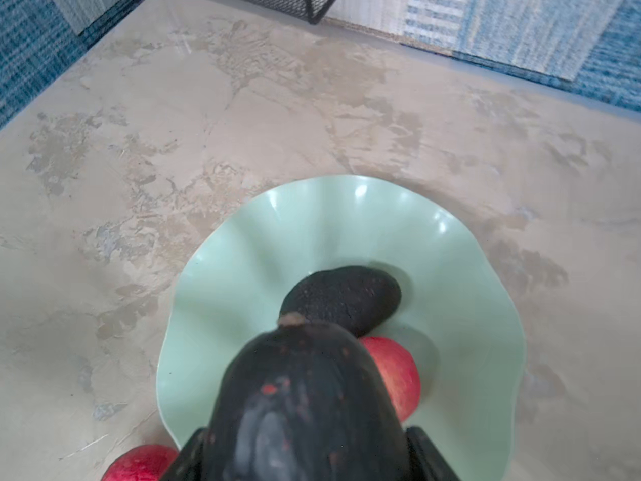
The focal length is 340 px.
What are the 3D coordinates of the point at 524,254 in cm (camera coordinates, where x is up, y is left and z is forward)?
(-1.2, -17.3, 29.7)

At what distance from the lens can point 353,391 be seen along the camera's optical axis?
77 millimetres

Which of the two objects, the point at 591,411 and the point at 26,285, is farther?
the point at 26,285

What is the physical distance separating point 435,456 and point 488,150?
33.0cm

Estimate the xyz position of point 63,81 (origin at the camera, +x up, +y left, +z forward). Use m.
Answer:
(0.201, 0.350, 0.461)

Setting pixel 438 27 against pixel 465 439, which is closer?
pixel 465 439

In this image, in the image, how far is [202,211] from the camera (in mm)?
344

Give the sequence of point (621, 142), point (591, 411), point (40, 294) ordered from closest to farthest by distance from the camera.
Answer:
point (591, 411) → point (40, 294) → point (621, 142)

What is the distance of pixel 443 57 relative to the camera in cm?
42.4

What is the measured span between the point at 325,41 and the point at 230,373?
1.497 ft

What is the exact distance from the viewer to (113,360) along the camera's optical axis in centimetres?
28.1

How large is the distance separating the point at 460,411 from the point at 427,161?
8.75 inches

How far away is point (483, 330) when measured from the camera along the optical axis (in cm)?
21.9

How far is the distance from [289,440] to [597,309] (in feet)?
0.986

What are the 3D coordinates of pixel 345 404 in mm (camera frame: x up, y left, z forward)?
(-34, -5, 74)

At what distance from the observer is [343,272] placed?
0.248 m

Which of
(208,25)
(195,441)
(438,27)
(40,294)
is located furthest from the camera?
(208,25)

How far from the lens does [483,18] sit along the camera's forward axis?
396mm

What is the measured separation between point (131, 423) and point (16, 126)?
1.310ft

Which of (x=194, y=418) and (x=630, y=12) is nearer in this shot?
(x=194, y=418)

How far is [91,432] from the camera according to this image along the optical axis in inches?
10.10

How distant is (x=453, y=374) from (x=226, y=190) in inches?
10.27

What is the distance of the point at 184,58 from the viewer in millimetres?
461
